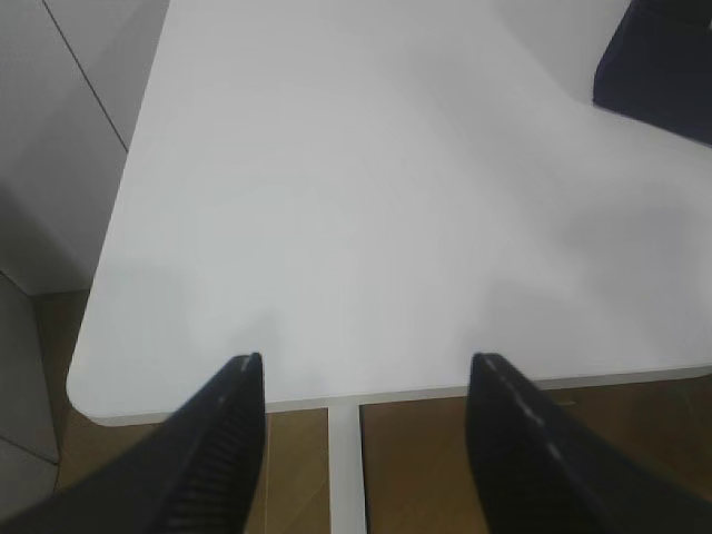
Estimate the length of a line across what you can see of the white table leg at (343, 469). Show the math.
Physical span ≈ 5.9 cm
Edge pixels: (329, 470), (362, 468)
Span in the image = √((362 − 329)² + (470 − 468)²) = 33 px
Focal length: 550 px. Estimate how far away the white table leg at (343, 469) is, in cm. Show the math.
Depth = focal length × physical span / span in the image = 550 × 5.9 / 33 = 98.3 cm
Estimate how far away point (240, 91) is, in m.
0.504
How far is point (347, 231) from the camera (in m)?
0.403
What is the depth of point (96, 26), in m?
0.743
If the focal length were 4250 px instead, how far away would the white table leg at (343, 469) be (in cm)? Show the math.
Depth = focal length × physical span / span in the image = 4250 × 5.9 / 33 = 759.8 cm
